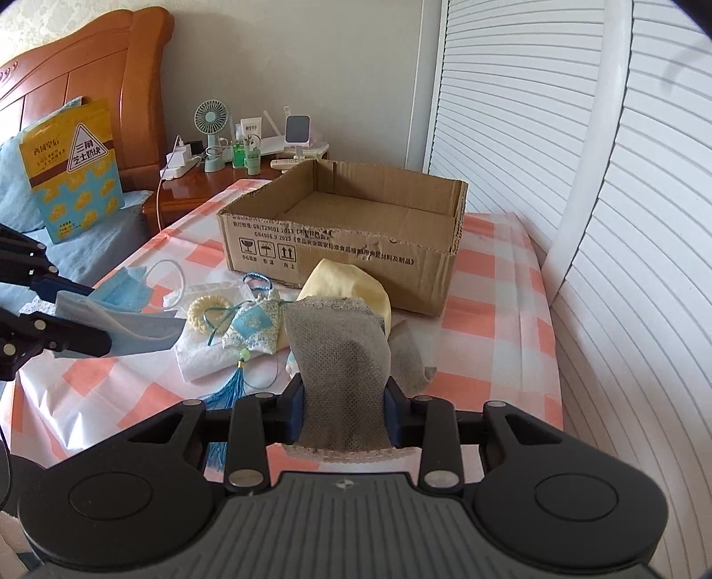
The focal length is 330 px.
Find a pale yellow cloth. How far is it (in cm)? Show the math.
Pixel: (329, 280)
Opposite edges: (310, 275), (391, 310)
Size in the image = sqrt((391 - 310)**2 + (310 - 275)**2) = 88 px
True size ~ 7.7 cm
Distance = focal length * true size / size in the image = 330 * 7.7 / 88 = 28.9 cm
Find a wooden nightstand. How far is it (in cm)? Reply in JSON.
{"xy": [181, 193], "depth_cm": 72.8}
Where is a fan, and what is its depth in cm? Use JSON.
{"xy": [211, 115], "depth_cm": 76.1}
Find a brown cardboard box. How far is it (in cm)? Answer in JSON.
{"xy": [389, 222], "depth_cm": 46.3}
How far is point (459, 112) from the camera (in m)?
0.753
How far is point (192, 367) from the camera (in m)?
0.261
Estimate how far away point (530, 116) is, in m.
0.456
